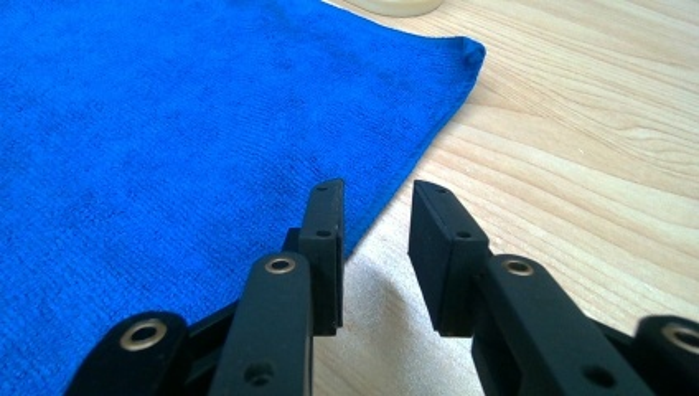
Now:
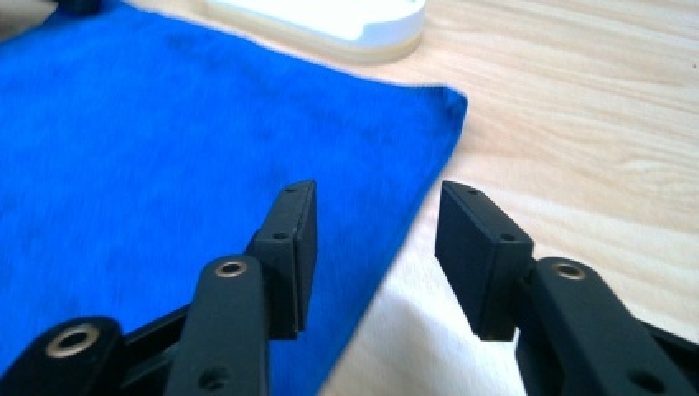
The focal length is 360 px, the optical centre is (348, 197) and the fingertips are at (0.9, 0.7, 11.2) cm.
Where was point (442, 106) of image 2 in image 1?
[460, 57]
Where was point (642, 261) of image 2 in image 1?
[631, 214]
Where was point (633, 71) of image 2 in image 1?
[646, 51]
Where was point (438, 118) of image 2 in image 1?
[454, 69]
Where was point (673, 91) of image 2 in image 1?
[682, 73]
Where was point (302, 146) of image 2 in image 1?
[320, 81]
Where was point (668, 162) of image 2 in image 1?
[668, 133]
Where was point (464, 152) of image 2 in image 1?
[474, 104]
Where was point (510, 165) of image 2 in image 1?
[518, 120]
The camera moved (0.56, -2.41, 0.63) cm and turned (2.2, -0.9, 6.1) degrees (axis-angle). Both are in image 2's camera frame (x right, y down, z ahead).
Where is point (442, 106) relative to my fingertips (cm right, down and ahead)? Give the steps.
Same point in image 1: (460, 57)
Lens distortion: small
Corrected for the turn = (460, 57) rotated by (-2.2, 0.9, -6.1) degrees = (450, 61)
Parallax in y = 61 − 106 = -45 px
Pixels from centre = 61 − 197 = -136 px
Depth = (focal length × move down − pixels from centre × move ahead) / parallax = (360 × (-2.41) − (-136) × 0.63) / (-45) = (-867.6 − (-85.68)) / (-45) = -781.92 / (-45) = 17.4 cm
Right of the camera = (x − centre x) × depth / focal length = (442 − 348) × 17.4 / 360 = 4.5 cm
Down from the camera = (y − centre y) × depth / focal length = (106 − 197) × 17.4 / 360 = -4.4 cm
From the fingertips = (right, down, depth) − fingertips = (4.5, -4.4, 17.4) − (0.9, 0.7, 11.2) = (3.6, -5.1, 6.2) cm
Between the fingers? no
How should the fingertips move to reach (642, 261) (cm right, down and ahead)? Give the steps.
Same point in image 1: (631, 214)
Lens distortion: small
Corrected for the turn = (631, 214) rotated by (-2.2, 0.9, -6.1) degrees = (641, 197)
Parallax in y = 197 − 261 = -64 px
Pixels from centre = 197 − 197 = 0 px
Depth = (focal length × move down − pixels from centre × move ahead) / parallax = (360 × (-2.41) − 0 × 0.63) / (-64) = (-867.6 − 0) / (-64) = -867.6 / (-64) = 13.6 cm
Right of the camera = (x − centre x) × depth / focal length = (642 − 348) × 13.6 / 360 = 11.1 cm
Down from the camera = (y − centre y) × depth / focal length = (261 − 197) × 13.6 / 360 = 2.4 cm
From the fingertips = (right, down, depth) − fingertips = (11.1, 2.4, 13.6) − (0.9, 0.7, 11.2) = (10.2, 1.7, 2.4) cm
Between the fingers? no
